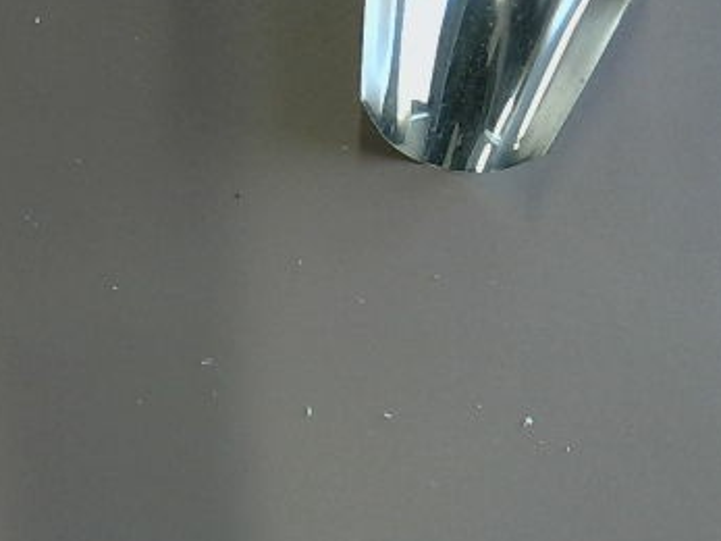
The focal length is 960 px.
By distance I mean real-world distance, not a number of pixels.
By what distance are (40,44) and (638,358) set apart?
0.814 feet

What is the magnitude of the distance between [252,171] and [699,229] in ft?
0.538

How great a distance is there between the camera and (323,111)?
35.3 cm

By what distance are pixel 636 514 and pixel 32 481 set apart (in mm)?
226

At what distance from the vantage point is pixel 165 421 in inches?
13.97

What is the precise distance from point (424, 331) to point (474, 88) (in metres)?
0.089

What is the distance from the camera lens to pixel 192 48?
13.88 inches

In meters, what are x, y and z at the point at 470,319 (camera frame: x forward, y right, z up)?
(0.355, 0.040, -0.018)

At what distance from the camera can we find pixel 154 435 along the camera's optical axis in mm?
355

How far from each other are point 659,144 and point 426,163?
8.5 cm

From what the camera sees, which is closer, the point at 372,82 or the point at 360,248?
the point at 372,82

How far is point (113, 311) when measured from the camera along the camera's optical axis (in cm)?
35.4

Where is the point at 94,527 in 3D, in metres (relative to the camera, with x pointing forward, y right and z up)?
(0.355, -0.100, -0.097)

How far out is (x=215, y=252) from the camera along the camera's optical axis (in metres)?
0.354

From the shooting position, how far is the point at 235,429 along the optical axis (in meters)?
0.355

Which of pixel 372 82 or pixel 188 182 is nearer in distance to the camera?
pixel 372 82

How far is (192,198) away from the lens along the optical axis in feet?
1.159

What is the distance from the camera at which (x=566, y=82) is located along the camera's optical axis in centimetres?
33.1

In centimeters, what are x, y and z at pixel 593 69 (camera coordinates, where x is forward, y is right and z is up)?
(35.4, 8.4, 7.2)

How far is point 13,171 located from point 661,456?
0.858 feet

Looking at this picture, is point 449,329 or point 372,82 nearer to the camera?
point 372,82
